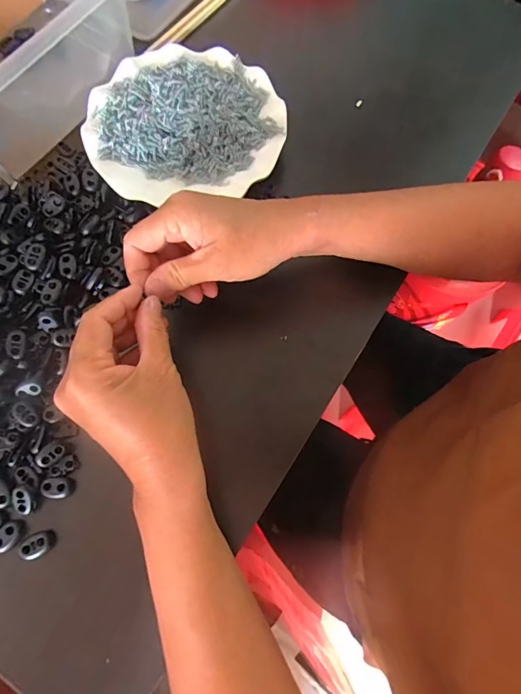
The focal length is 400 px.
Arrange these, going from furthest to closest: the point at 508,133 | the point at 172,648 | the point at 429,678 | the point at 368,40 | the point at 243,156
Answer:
the point at 508,133 > the point at 368,40 > the point at 243,156 > the point at 172,648 > the point at 429,678

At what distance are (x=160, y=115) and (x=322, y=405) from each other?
12.52 inches

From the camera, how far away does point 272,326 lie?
15.78 inches

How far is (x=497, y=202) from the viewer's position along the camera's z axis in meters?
0.303

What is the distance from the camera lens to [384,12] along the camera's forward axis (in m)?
0.514

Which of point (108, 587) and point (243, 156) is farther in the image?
point (243, 156)

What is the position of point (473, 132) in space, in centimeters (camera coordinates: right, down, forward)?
(22.8, -22.9, 42.6)

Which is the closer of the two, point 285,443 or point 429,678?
point 429,678

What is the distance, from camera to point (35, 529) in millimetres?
292

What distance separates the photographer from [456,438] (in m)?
0.327

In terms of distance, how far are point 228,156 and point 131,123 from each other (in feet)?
0.311

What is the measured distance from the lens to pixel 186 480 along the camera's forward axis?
0.801 ft

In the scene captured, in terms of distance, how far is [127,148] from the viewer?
1.208 feet

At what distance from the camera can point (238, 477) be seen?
375 millimetres

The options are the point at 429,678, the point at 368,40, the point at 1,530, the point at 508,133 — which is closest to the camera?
the point at 429,678

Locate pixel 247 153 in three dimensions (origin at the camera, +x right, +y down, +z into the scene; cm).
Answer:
(-1.2, -18.0, 37.2)

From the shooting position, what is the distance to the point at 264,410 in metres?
0.402

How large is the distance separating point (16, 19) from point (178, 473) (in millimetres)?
518

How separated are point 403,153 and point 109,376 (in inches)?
15.32

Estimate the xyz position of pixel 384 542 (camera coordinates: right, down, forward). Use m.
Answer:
(0.094, 0.148, 0.303)

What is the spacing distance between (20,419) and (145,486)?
0.408 ft

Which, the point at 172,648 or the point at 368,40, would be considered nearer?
the point at 172,648

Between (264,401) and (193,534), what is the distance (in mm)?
185
